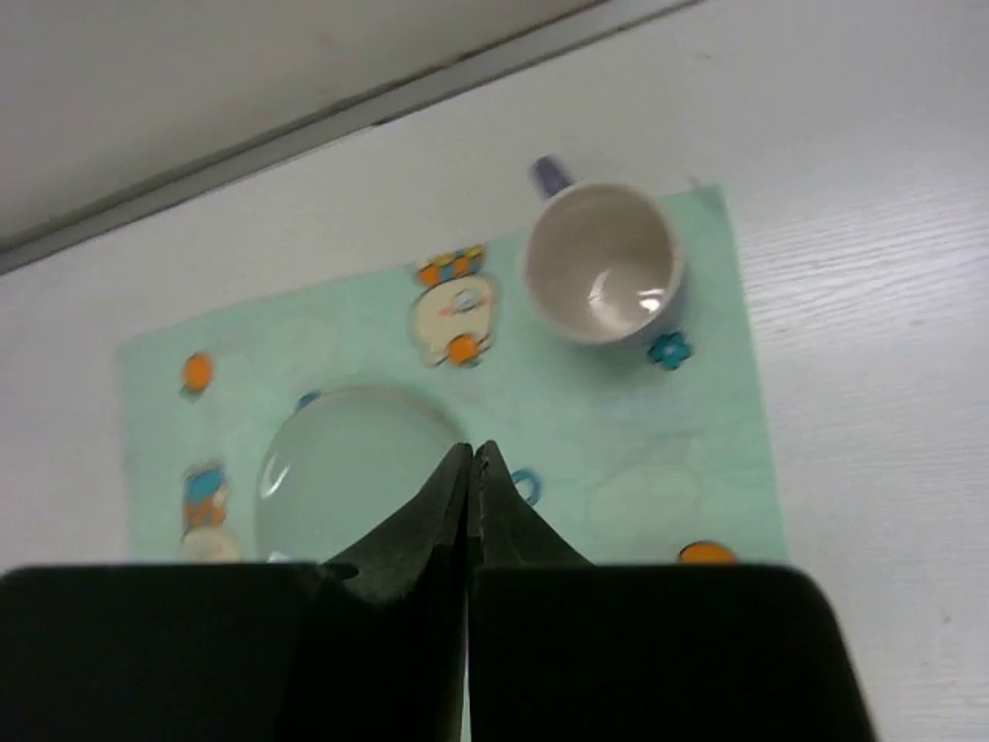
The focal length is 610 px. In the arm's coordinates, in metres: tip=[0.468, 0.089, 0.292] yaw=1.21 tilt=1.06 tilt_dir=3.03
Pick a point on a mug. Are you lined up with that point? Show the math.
Mug: pixel (603, 258)
Going straight down, the gripper lands at: (657, 455)
Offset right in the picture: about -0.010 m
Offset up in the picture: about 0.103 m
Picture right, in the arm's axes = (cos(yaw), sin(yaw)) = (cos(1.21), sin(1.21)) = (0.353, 0.936)
Picture up, in the arm's axes = (-sin(yaw), cos(yaw)) = (-0.936, 0.353)
Move = offset right * picture right + offset up * picture up = -0.010 * (0.353, 0.936) + 0.103 * (-0.936, 0.353) = (-0.100, 0.027) m
Goal = tip + move = (0.468, 0.089) + (-0.100, 0.027) = (0.368, 0.116) m
Length of the move = sqrt((-0.100)^2 + 0.027^2) = 0.104 m
Lined up (within 0.02 m)? 0.104 >= 0.02, so no
